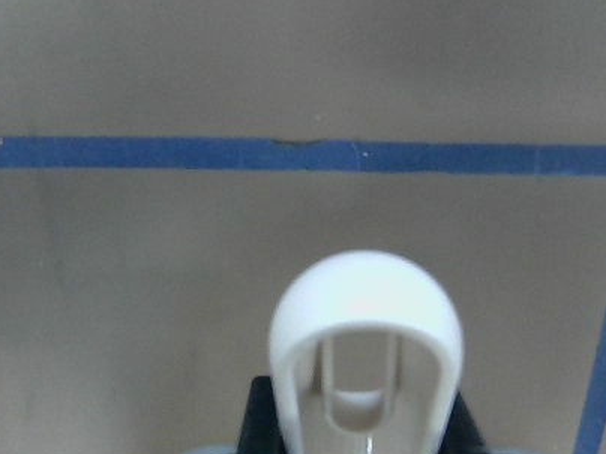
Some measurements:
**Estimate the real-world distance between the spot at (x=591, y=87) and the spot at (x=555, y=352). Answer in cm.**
It comes to 9cm.

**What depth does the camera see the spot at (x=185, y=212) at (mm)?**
The spot at (x=185, y=212) sits about 218mm away.

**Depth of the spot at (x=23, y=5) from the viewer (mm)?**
Approximately 197mm.

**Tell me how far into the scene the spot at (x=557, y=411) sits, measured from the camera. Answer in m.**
I'd say 0.24m.

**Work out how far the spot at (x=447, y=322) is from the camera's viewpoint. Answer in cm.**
I'd estimate 13cm.

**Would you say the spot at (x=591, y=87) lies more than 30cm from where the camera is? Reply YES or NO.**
NO

